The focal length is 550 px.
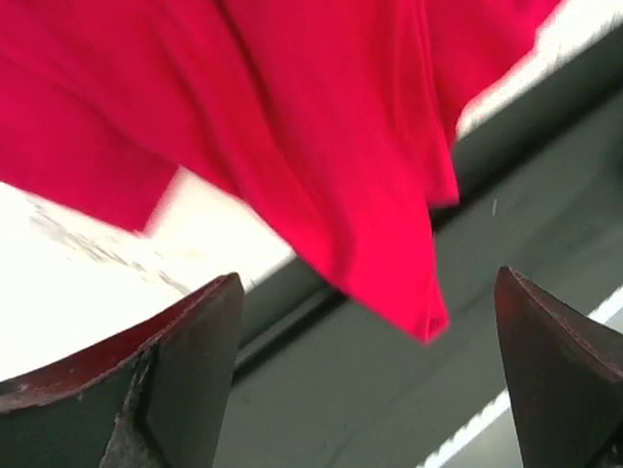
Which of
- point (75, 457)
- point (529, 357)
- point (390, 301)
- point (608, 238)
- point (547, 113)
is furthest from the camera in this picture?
point (608, 238)

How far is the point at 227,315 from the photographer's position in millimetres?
137

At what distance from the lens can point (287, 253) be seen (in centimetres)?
25.4

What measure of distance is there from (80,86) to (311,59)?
0.274 ft

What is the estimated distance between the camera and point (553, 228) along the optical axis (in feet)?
0.986

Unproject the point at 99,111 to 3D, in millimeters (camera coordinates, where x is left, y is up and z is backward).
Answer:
(76, 45, -207)

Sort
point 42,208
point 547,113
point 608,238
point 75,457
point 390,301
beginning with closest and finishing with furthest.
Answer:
point 75,457 < point 42,208 < point 390,301 < point 547,113 < point 608,238

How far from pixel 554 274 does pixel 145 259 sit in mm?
223

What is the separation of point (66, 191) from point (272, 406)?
0.442ft

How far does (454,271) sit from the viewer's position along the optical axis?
0.286m

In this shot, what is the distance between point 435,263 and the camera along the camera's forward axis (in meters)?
0.280

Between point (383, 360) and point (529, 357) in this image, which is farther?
point (383, 360)

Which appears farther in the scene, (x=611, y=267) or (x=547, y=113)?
(x=611, y=267)

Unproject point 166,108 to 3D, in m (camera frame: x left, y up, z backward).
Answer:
(0.054, 0.047, -0.213)

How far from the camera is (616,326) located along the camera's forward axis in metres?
0.341

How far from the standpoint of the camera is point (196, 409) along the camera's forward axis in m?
0.115

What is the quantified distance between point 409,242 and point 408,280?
0.064ft

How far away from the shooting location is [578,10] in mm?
271

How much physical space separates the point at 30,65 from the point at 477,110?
192mm

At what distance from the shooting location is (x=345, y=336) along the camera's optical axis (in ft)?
0.897

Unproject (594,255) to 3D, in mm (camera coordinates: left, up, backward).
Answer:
(-170, -13, -316)

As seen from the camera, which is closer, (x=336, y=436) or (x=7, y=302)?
(x=7, y=302)

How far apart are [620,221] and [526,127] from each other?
0.316 ft
